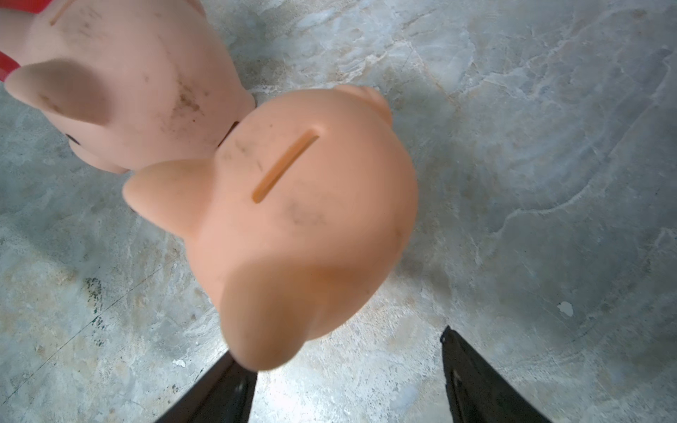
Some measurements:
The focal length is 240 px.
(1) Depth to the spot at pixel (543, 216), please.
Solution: About 16.3 cm.
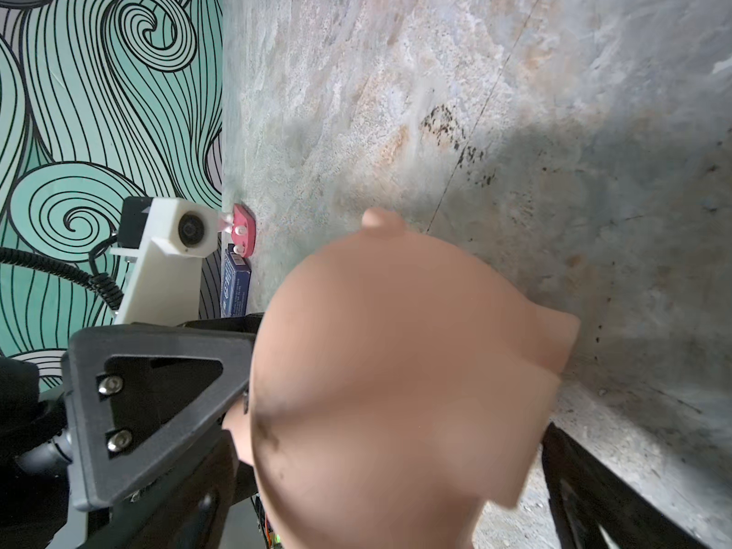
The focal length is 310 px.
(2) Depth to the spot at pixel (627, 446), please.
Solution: About 10.2 cm.
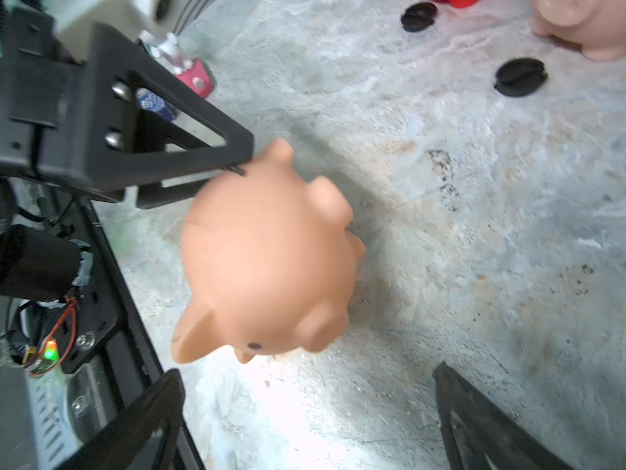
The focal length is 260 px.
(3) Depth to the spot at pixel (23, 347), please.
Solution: About 26.5 cm.
